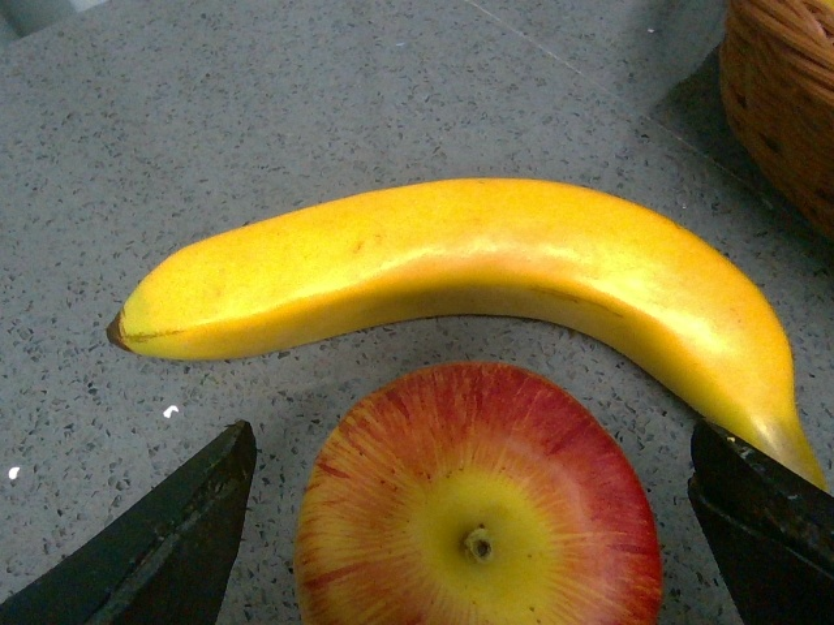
Operator: How far left or right of the fingertips is the loose apple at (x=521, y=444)?
Robot: 0.3 inches right
